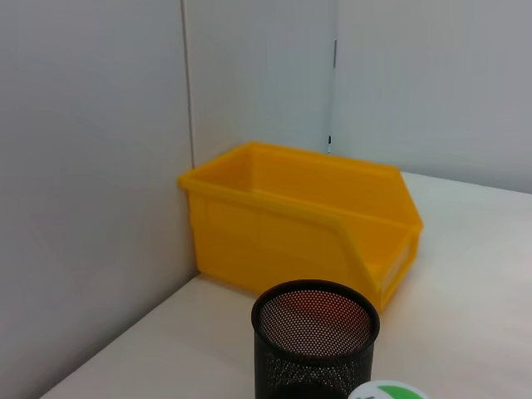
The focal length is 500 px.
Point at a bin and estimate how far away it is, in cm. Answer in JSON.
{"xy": [300, 224], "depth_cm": 45.5}
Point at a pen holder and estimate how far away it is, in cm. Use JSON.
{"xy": [314, 332], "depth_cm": 37.9}
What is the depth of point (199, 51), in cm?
50.7
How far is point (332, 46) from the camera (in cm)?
82.9
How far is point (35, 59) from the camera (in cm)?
34.7
